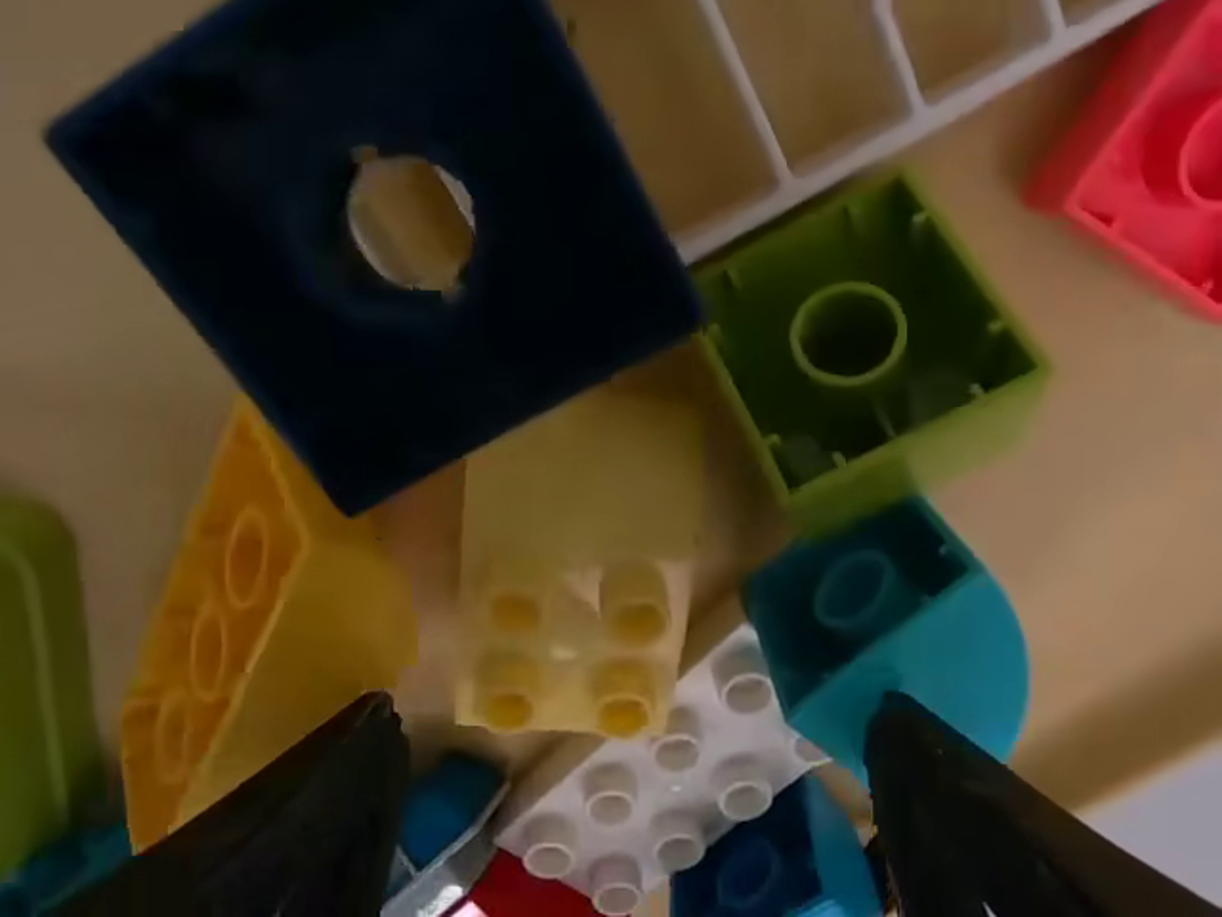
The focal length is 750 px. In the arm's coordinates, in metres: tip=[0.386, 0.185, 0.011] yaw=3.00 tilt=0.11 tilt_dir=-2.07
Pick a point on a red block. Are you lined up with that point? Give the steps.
Red block: pixel (1135, 172)
Where the gripper would land: (627, 681)
Offset right in the image ≈ 0.064 m
Offset up in the image ≈ 0.067 m
Image right, in the arm's axes = (cos(yaw), sin(yaw)) = (cos(3.00), sin(3.00)) = (-0.990, 0.141)
Image up, in the arm's axes = (-sin(yaw), cos(yaw)) = (-0.141, -0.990)
Move = offset right · image right + offset up · image up = 0.064 · (-0.990, 0.141) + 0.067 · (-0.141, -0.990) = (-0.073, -0.057) m
New position = tip + move = (0.386, 0.185) + (-0.073, -0.057) = (0.313, 0.128) m
Distance to move = √((-0.073)² + (-0.057)²) = 0.093 m
Lined up (within 0.02 m)? 0.093 ≥ 0.02, so no
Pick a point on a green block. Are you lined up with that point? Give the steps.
Green block: pixel (875, 371)
Where the gripper would land: (627, 681)
Offset right in the image ≈ 0.030 m
Offset up in the image ≈ 0.045 m
Image right, in the arm's axes = (cos(yaw), sin(yaw)) = (cos(3.00), sin(3.00)) = (-0.990, 0.141)
Image up, in the arm's axes = (-sin(yaw), cos(yaw)) = (-0.141, -0.990)
Move = offset right · image right + offset up · image up = 0.030 · (-0.990, 0.141) + 0.045 · (-0.141, -0.990) = (-0.036, -0.040) m
New position = tip + move = (0.386, 0.185) + (-0.036, -0.040) = (0.350, 0.145) m
Distance to move = √((-0.036)² + (-0.040)²) = 0.054 m
Lined up (within 0.02 m)? 0.054 ≥ 0.02, so no
